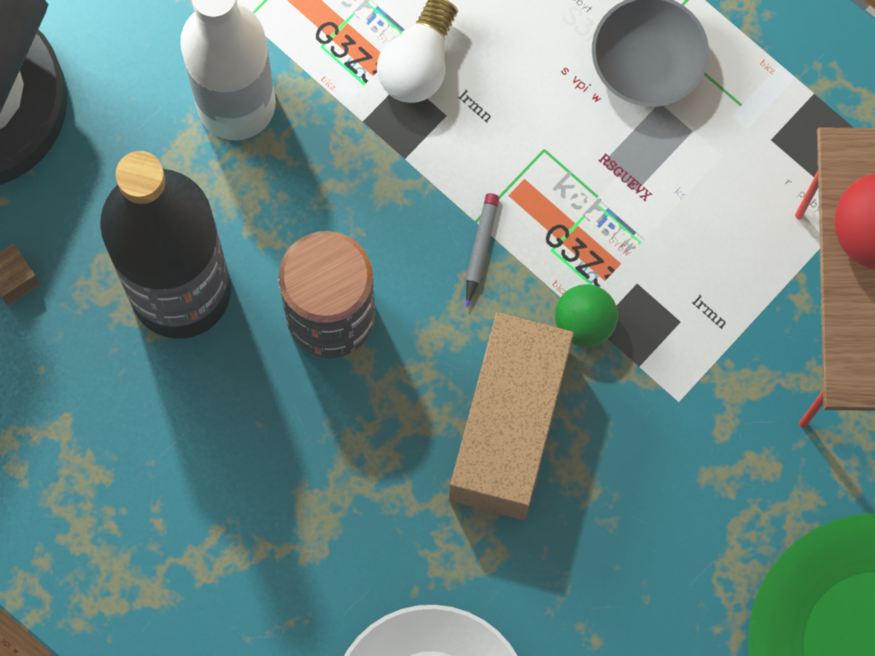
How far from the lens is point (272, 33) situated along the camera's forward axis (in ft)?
6.60

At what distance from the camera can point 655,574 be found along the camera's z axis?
192.0 cm

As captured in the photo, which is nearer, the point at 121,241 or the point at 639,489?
the point at 121,241

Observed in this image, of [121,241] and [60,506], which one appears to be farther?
[60,506]

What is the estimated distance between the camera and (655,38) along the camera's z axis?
2010 mm

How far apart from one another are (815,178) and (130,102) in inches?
20.43

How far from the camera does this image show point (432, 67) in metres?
1.96

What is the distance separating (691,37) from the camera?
6.555ft

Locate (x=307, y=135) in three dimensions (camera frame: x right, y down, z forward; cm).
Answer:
(-9.8, -14.5, 199.4)

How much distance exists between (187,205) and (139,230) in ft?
0.12

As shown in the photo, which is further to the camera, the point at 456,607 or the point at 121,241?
the point at 456,607

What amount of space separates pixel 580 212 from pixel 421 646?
34.7 centimetres

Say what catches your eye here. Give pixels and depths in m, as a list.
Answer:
- cube (14, 275): 1.937 m

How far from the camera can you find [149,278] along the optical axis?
178.3cm

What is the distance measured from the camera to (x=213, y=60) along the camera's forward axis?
183.8cm

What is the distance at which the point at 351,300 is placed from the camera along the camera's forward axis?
183.9cm

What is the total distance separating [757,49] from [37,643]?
1.07 meters

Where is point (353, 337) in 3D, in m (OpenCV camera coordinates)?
(-0.061, 0.007, 1.909)
